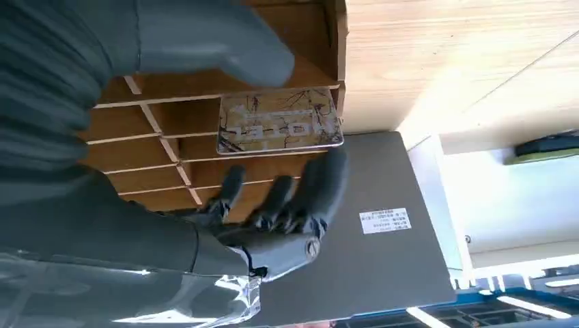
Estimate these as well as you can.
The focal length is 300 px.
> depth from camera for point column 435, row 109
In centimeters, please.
Roughly 40.5 cm.
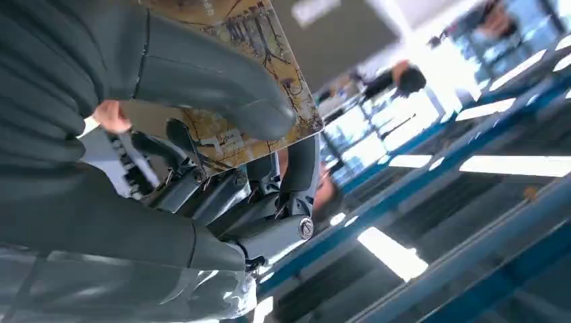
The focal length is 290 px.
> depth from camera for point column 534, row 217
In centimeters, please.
Roughly 205.1 cm.
